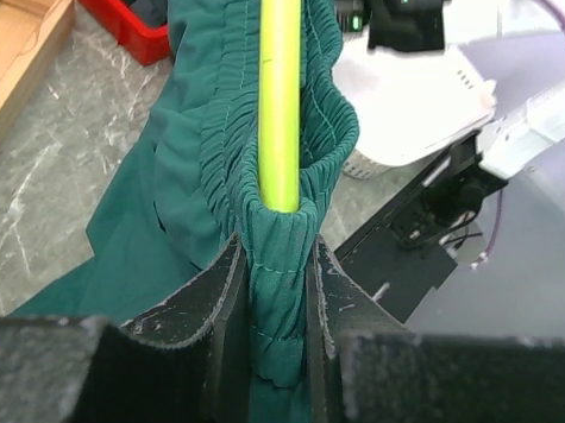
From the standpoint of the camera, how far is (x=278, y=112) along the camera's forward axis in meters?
0.123

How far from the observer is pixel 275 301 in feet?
0.409

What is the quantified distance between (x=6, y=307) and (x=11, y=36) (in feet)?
1.141

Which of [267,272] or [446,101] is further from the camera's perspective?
[446,101]

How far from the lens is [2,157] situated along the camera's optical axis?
52.7cm

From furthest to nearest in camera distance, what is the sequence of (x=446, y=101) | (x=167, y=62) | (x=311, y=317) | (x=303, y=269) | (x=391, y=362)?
1. (x=446, y=101)
2. (x=167, y=62)
3. (x=303, y=269)
4. (x=311, y=317)
5. (x=391, y=362)

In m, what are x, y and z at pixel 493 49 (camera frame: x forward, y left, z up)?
(0.824, -0.389, 0.300)

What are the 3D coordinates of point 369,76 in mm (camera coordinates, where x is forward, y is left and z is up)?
(723, -138, 214)

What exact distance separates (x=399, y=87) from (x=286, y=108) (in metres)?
0.660

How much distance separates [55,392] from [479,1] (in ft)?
1.572

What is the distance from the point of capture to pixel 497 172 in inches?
23.10

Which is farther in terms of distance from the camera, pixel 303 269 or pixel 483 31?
pixel 483 31

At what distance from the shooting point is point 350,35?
1.591 ft

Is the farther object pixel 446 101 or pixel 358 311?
pixel 446 101

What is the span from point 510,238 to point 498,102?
0.279m

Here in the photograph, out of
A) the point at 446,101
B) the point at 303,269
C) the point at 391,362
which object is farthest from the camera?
the point at 446,101

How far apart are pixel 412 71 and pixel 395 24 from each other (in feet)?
1.117

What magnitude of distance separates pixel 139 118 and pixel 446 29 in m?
0.393

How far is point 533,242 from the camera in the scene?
2.559 feet

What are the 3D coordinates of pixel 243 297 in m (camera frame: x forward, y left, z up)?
(0.093, 0.008, -0.017)

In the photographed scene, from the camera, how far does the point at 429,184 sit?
708mm

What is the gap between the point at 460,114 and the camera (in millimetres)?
748

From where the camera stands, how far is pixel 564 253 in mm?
799
